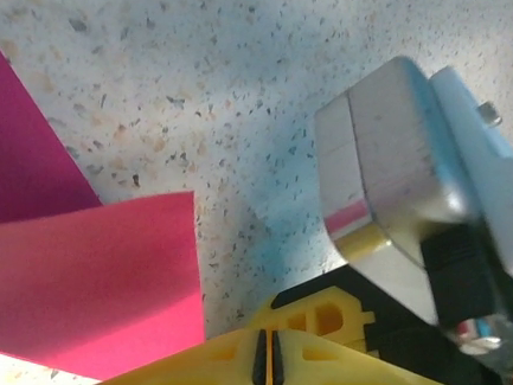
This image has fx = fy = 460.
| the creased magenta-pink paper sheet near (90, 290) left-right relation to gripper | left |
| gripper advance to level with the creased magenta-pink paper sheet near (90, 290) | 1.9 centimetres |
